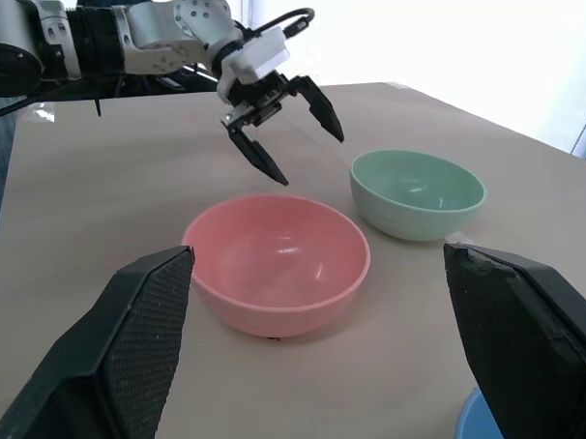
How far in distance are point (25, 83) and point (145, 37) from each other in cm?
10.8

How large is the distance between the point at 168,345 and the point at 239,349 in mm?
187

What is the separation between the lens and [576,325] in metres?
0.06

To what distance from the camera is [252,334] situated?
0.26 metres

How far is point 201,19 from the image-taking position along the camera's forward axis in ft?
1.13

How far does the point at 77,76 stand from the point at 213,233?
0.19 m

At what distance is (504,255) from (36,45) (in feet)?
1.22

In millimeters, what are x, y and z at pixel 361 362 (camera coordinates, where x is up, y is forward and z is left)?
(-97, 260, -46)

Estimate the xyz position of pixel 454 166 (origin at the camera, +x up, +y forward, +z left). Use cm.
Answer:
(5.8, 42.3, -17.9)

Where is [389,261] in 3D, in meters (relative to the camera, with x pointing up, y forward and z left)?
(-0.038, 0.352, -0.088)

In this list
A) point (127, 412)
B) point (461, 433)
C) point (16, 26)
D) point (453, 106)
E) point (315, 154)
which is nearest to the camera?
point (127, 412)

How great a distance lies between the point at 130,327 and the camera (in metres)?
0.06

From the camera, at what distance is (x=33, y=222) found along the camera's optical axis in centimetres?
34.7

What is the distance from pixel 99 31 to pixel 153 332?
0.34 m

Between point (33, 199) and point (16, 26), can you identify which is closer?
point (16, 26)

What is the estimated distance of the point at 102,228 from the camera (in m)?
0.35

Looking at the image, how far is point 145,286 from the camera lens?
2.85 inches

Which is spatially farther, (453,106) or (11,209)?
(453,106)

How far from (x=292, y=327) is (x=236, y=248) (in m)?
0.10

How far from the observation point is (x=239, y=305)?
235 mm

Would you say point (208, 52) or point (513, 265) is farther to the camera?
point (208, 52)

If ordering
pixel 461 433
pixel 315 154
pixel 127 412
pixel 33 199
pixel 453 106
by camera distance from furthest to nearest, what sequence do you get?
pixel 453 106, pixel 315 154, pixel 33 199, pixel 461 433, pixel 127 412

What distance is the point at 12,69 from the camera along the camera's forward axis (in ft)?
0.96
